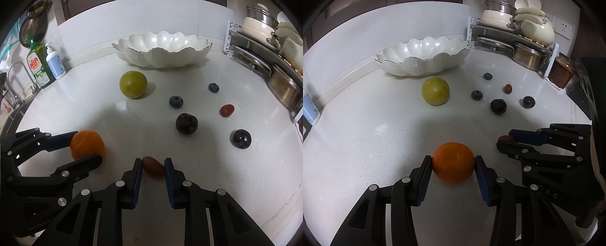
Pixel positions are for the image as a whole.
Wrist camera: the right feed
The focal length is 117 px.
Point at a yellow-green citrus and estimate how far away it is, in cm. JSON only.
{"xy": [435, 90], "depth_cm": 17.6}
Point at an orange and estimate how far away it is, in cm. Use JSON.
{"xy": [453, 162], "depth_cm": 10.3}
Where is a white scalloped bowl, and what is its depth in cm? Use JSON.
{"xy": [424, 56], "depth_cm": 35.1}
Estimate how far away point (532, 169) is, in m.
0.077
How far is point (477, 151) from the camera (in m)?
0.154
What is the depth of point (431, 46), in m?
0.361
